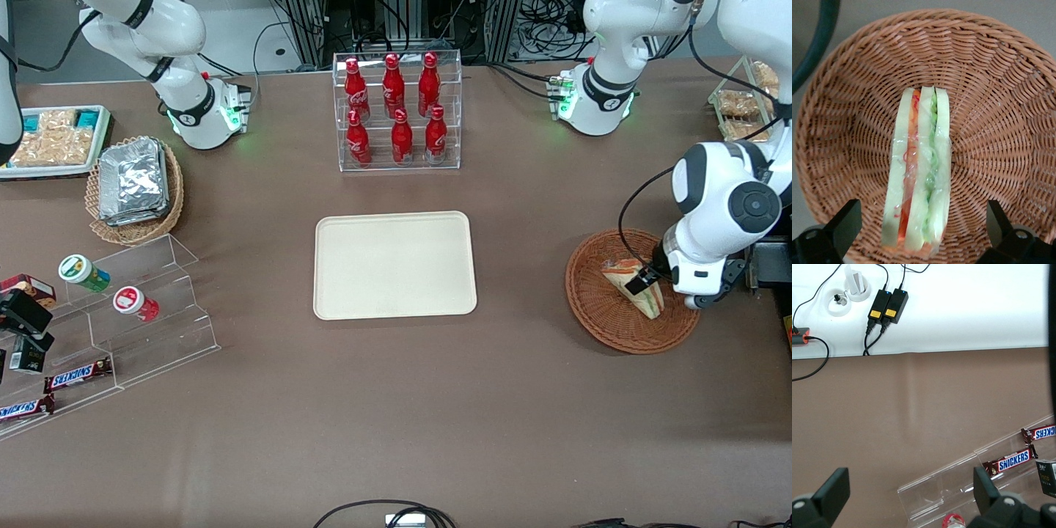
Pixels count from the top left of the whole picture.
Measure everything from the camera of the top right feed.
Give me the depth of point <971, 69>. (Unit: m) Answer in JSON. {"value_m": 0.228}
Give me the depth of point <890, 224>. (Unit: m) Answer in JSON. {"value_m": 0.154}
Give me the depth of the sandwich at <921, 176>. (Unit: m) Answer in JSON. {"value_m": 0.165}
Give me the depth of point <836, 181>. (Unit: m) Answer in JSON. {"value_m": 0.259}
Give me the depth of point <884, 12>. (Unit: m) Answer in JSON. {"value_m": 0.242}
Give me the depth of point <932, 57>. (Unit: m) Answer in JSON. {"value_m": 0.230}
